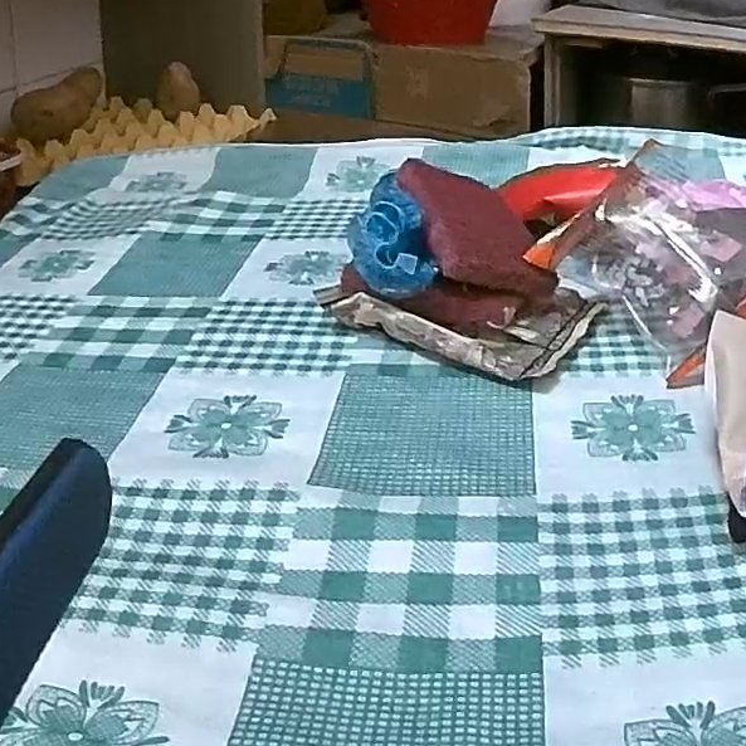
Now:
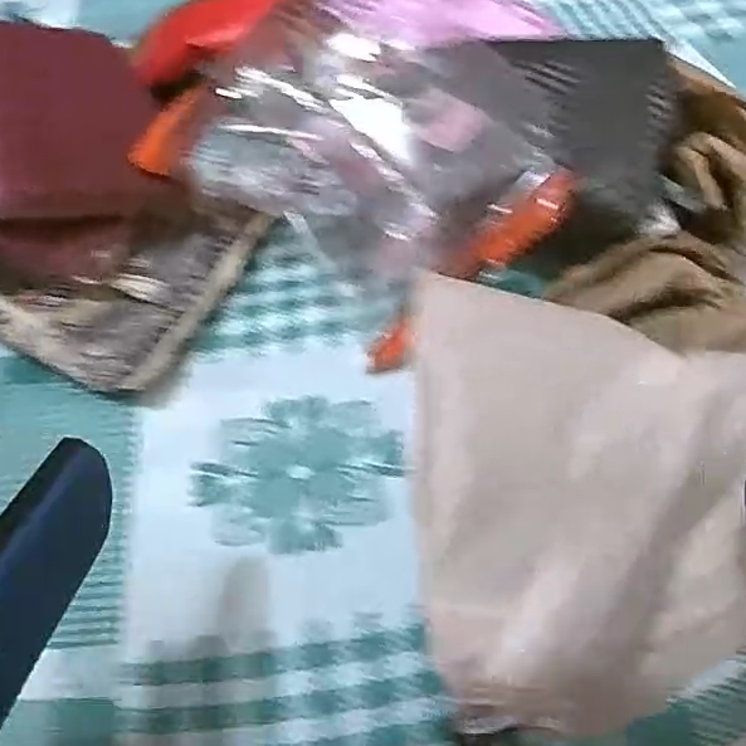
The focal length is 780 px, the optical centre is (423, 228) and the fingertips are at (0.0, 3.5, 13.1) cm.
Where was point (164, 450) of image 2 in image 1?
[549, 413]
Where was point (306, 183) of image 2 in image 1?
[634, 282]
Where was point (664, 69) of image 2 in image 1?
out of view
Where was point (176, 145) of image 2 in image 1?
[554, 253]
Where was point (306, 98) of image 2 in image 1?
[640, 231]
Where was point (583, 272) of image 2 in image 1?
out of view
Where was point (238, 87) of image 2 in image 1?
[601, 222]
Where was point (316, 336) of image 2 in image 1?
[634, 369]
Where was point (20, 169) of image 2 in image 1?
[466, 250]
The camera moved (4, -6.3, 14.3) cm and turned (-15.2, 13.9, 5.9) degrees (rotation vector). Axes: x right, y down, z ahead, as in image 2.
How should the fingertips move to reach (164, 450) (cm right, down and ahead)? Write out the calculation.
In image 1: (549, 413)
Lens distortion: large, but it has little effect on this depth
Corrected for the turn = (549, 413) rotated by (15.2, -13.9, -5.9) degrees = (364, 198)
Shift in y = 198 − 450 = -252 px
Pixels from centre = 198 − 228 = -30 px
Depth = (focal length × move down − pixels from centre × move ahead) / shift = (780 × (-6.3) − (-30) × 14.3) / (-252) = (-4914 − (-429)) / (-252) = -4485 / (-252) = 17.8 cm
Right of the camera ≈ -6.4 cm
Down from the camera ≈ 5.5 cm
From the fingertips = (right, down, depth) − fingertips = (-6.4, 5.5, 17.8) − (0.0, 3.5, 13.1) = (-6.4, 2.0, 4.7) cm
If I closed now, would that point be between the fingertips? no
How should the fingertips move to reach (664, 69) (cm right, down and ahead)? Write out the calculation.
In image 1: out of view, so can't triangulate
Depth ≈ 20.7 cm
Right of the camera ≈ 6.7 cm
Down from the camera ≈ -4.4 cm
From the fingertips = (right, down, depth) − fingertips = (6.7, -4.4, 20.7) − (0.0, 3.5, 13.1) = (6.7, -7.9, 7.6) cm
If I closed now, would that point be between the fingertips? no
